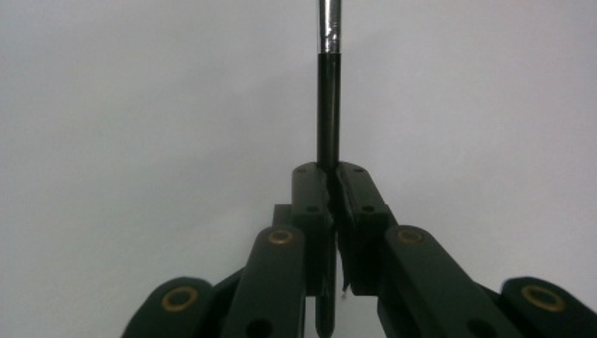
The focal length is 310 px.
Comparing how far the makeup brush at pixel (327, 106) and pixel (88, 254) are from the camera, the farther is pixel (88, 254).
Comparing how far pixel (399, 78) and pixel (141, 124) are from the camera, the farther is pixel (399, 78).
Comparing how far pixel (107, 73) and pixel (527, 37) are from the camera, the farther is pixel (527, 37).
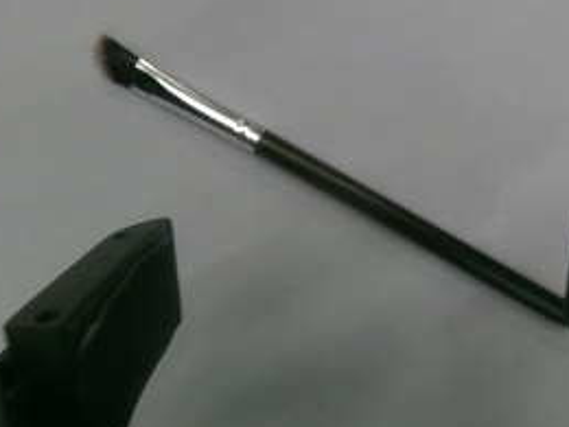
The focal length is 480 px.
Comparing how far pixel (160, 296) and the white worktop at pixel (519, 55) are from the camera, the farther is the white worktop at pixel (519, 55).
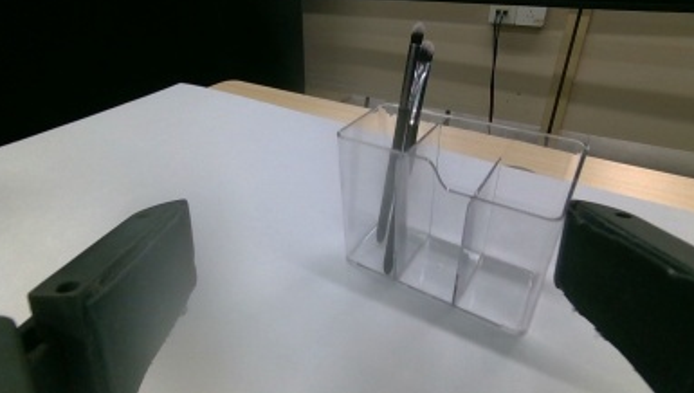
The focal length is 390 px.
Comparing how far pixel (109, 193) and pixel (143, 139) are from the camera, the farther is pixel (143, 139).
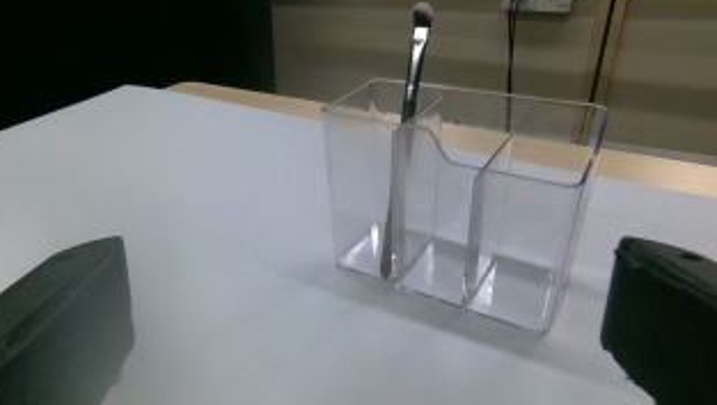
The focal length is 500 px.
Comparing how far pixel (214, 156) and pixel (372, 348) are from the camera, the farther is pixel (214, 156).
